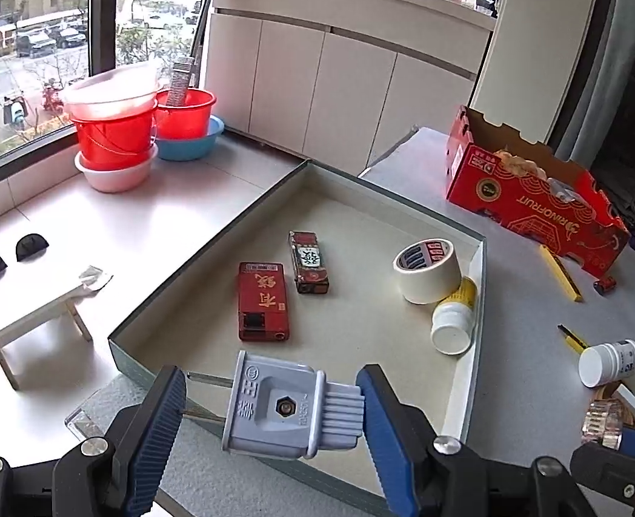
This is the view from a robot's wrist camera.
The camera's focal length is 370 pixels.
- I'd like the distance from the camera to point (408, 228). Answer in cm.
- The camera is 38.8 cm from point (408, 228).
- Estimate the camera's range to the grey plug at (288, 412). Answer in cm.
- 10.2 cm or so.
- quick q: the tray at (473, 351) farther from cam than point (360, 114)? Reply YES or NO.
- NO
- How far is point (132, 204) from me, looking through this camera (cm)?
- Approximately 119.8 cm.
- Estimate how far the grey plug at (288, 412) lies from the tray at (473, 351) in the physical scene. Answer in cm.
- Around 18.8 cm, point to point.
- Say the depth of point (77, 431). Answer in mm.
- I'd say 165 mm.
